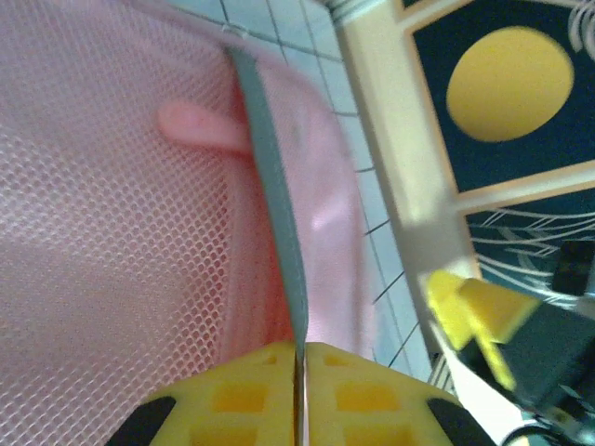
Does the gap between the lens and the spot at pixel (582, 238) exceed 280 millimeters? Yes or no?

yes

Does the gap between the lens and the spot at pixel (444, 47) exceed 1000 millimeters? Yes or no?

no

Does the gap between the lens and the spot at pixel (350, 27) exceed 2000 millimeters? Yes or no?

no

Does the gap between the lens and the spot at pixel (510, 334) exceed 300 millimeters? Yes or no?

no

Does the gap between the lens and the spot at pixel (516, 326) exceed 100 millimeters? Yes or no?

yes

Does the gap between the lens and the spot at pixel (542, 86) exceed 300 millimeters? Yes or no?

yes

